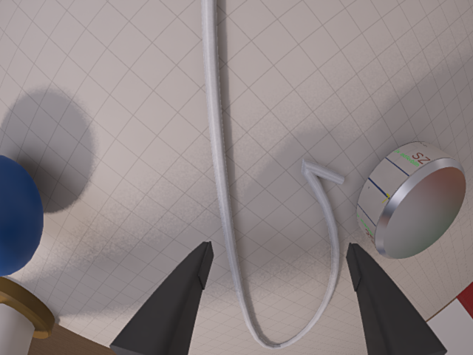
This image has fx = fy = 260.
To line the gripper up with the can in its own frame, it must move 1.9 centimeters up.
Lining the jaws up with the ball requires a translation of 12.5 centimeters left and 4.6 centimeters up.
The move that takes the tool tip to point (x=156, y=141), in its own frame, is 6.4 centimeters left, 5.3 centimeters up and 1.8 centimeters forward.
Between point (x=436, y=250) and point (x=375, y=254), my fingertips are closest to point (x=375, y=254).
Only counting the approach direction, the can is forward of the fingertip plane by 2.0 centimeters.
